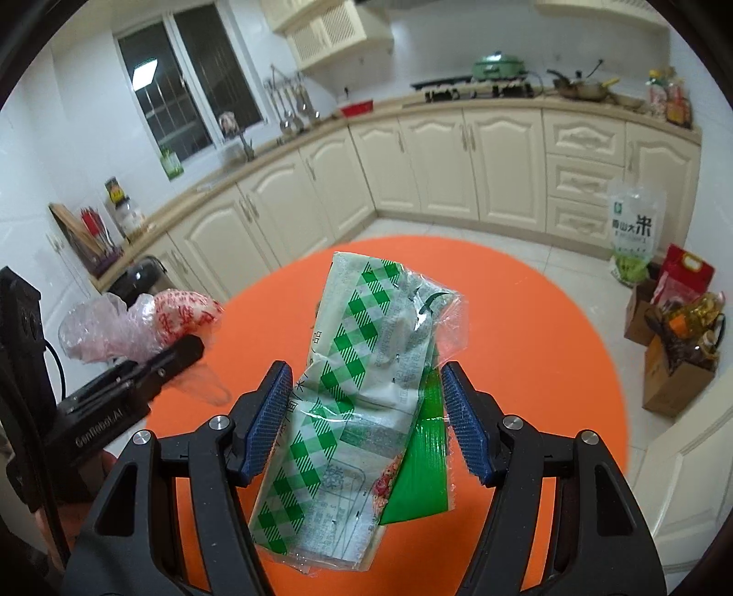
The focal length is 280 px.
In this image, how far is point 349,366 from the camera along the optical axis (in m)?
0.109

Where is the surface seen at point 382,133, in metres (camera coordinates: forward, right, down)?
(1.482, 0.115, -0.972)

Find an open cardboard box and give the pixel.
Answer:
(678, 376)

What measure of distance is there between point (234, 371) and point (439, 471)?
0.290 m

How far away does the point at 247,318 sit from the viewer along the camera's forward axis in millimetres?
383

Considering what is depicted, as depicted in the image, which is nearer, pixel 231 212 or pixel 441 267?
pixel 441 267

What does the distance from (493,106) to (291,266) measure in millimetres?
1216

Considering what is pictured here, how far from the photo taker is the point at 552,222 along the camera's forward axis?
116.8cm

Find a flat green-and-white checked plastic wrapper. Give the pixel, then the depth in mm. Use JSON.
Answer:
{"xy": [362, 367], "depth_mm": 109}

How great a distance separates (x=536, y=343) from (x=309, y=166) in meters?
1.580

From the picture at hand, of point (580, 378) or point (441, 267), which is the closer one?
point (580, 378)

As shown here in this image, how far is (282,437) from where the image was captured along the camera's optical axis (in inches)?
3.68

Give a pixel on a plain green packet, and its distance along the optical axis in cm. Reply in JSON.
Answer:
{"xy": [424, 468], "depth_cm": 8.9}

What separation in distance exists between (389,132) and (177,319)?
5.426 feet

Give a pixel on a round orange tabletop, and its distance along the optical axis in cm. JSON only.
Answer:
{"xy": [541, 330], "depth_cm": 22.7}

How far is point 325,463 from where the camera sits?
0.286 feet

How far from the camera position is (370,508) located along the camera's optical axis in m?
0.078

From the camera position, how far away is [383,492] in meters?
0.082

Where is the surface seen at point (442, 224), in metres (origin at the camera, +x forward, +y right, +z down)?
(1.687, 0.501, -0.449)

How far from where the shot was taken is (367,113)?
148.5 cm

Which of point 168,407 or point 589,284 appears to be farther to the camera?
point 589,284
